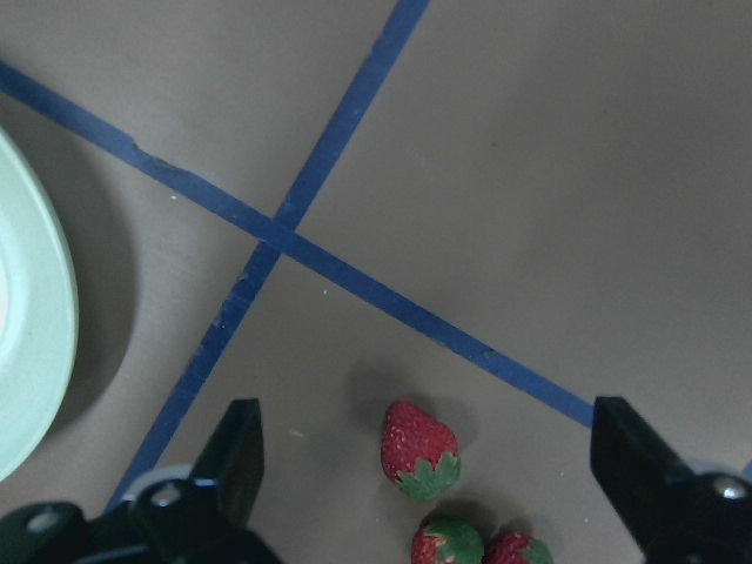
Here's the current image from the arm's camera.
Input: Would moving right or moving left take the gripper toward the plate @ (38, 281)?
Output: left
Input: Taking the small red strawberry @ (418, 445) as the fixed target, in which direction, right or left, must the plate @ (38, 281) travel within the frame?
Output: right
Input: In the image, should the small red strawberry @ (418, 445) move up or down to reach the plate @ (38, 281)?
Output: up
